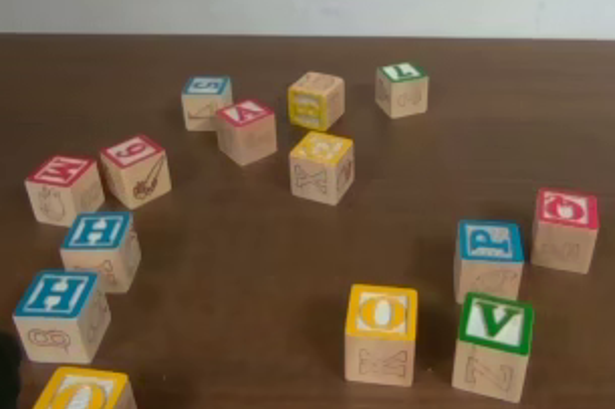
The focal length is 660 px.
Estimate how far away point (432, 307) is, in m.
0.330
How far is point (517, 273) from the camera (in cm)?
31.5
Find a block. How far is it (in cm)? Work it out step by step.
Location: (382, 307)
Endpoints: (377, 384), (384, 287)
Apparent size = sqrt((384 - 377)**2 + (384 - 287)**2) = 97 px
Actual size ~ 4.2 cm
Depth = focal length * actual size / apparent size = 660 * 4.2 / 97 = 28.6 cm
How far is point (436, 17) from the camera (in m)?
0.615
